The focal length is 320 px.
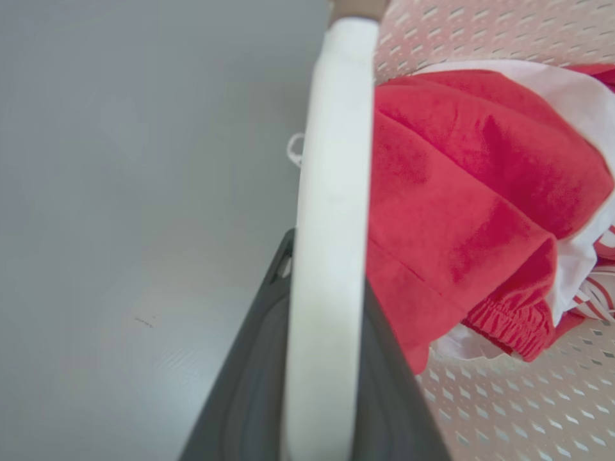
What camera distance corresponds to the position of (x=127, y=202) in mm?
204

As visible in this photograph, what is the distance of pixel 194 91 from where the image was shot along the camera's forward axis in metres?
0.198

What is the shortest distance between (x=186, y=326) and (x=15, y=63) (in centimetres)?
20.7

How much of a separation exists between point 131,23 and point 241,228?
0.148 m

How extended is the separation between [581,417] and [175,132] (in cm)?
28.2

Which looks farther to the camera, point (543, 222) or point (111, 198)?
point (111, 198)

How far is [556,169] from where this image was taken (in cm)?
12.7

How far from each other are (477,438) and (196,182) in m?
0.215

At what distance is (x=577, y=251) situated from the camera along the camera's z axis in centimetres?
15.6

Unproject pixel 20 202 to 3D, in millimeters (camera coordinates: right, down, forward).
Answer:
(-186, -18, 195)

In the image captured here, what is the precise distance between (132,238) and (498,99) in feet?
0.726

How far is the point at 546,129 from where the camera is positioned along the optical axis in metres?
0.124

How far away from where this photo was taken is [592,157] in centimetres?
12.5

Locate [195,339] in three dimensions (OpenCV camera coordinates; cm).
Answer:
(-8.2, 7.9, 22.9)

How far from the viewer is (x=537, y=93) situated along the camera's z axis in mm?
144

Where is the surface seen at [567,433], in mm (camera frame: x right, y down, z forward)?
(129, 101, 151)

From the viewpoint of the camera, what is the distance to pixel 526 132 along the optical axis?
122 millimetres

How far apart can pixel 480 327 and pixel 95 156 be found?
0.793 feet

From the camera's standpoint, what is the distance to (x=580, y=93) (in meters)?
0.138

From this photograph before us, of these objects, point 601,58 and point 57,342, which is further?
point 57,342

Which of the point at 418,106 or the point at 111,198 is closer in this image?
the point at 418,106
